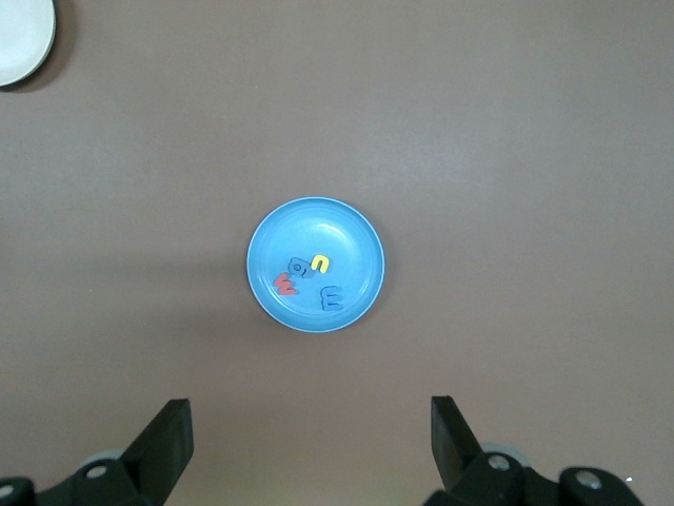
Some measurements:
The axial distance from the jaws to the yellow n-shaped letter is 44.1 cm.
